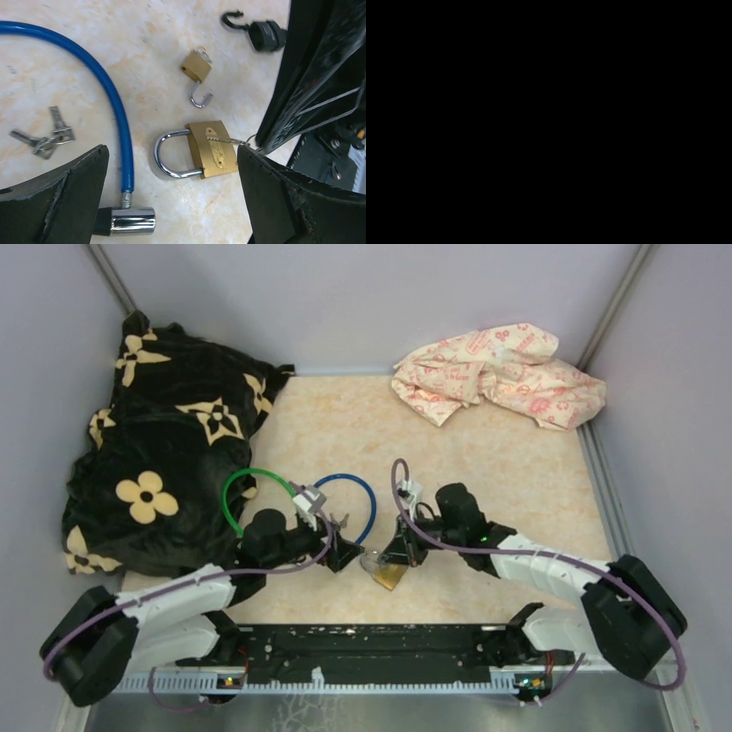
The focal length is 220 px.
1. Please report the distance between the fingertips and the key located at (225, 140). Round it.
approximately 13 cm
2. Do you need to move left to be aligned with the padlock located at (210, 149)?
nope
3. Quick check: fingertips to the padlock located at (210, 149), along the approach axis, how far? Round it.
approximately 6 cm
